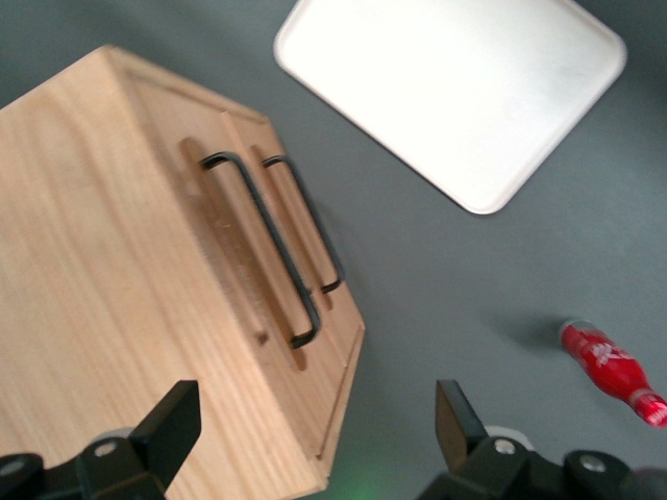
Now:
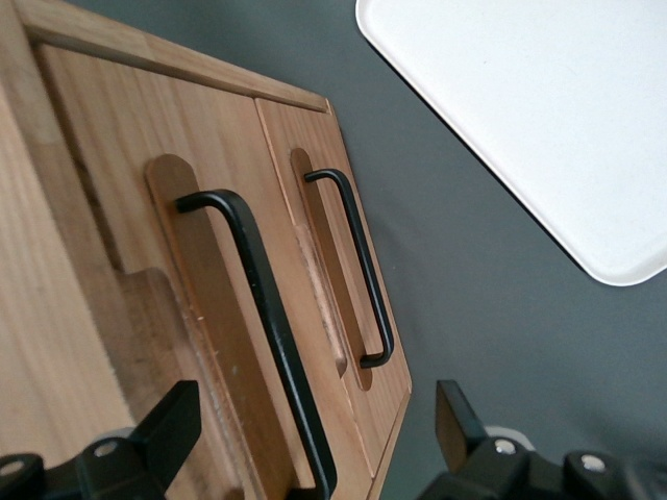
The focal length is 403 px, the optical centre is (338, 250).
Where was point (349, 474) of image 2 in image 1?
[328, 353]
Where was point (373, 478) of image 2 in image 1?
[345, 367]
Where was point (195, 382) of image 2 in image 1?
on the gripper
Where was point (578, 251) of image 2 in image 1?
[457, 196]
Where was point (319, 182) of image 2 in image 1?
[273, 167]
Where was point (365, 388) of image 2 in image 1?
[328, 308]
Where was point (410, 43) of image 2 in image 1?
[318, 70]
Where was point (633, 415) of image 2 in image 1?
[517, 305]
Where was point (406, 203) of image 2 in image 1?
[335, 184]
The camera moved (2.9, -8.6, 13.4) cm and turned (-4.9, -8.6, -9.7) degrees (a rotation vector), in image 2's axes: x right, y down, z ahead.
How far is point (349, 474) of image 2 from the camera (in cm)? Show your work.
Match in image 1: (328, 353)
Lens distortion: small
With the camera's turn undone = (328, 353) rotated by (4.9, 8.6, 9.7) degrees = (374, 319)
Parallax in y = 319 - 474 = -155 px
Pixels from centre = 319 - 250 = 69 px
Depth = (focal length * move down - pixels from centre * move ahead) / parallax = (403 * (-8.6) - 69 * 13.4) / (-155) = (-3465.8 - 924.6) / (-155) = -4390.4 / (-155) = 28.3 cm
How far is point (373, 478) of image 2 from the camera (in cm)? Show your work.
Match in image 1: (345, 367)
Lens distortion: small
With the camera's turn undone = (345, 367) rotated by (4.9, 8.6, 9.7) degrees = (388, 336)
Parallax in y = 336 - 478 = -142 px
Pixels from centre = 336 - 250 = 86 px
Depth = (focal length * move down - pixels from centre * move ahead) / parallax = (403 * (-8.6) - 86 * 13.4) / (-142) = (-3465.8 - 1152.4) / (-142) = -4618.2 / (-142) = 32.5 cm
